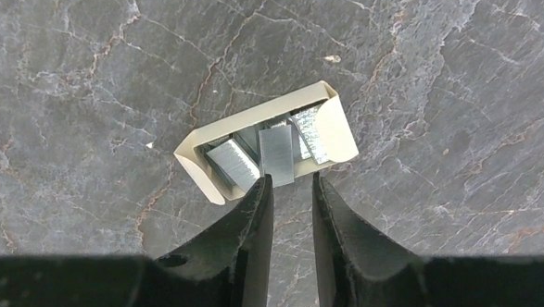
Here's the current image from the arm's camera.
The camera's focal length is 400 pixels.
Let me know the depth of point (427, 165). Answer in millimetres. 183 millimetres
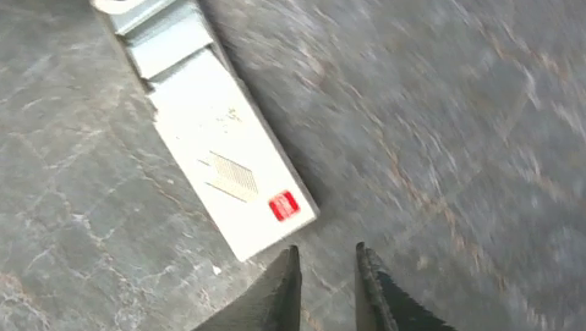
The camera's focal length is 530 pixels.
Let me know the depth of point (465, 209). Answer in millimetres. 183 millimetres
